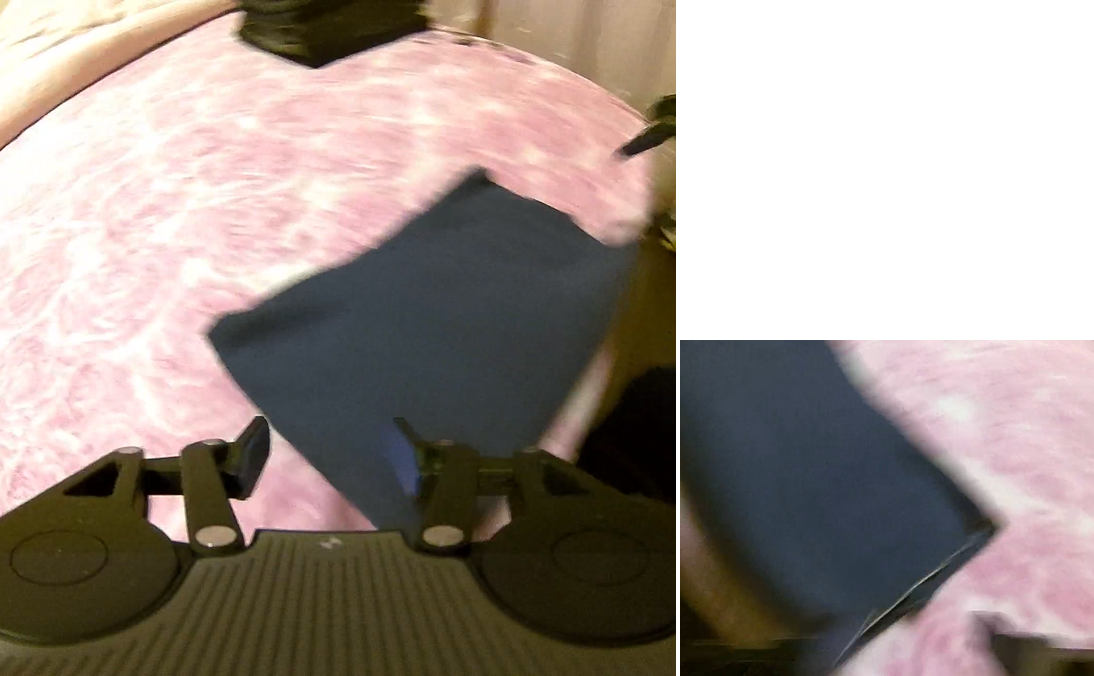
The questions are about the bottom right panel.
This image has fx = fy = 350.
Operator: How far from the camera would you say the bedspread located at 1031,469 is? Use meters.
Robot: 0.372 m
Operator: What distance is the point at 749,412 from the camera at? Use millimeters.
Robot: 293 mm
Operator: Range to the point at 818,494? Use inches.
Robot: 10.8 in
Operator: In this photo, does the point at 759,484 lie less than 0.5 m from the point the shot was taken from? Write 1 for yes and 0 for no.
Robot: 1
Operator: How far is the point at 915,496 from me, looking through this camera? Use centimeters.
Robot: 30.3 cm
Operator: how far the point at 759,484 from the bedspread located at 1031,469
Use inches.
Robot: 11.1 in
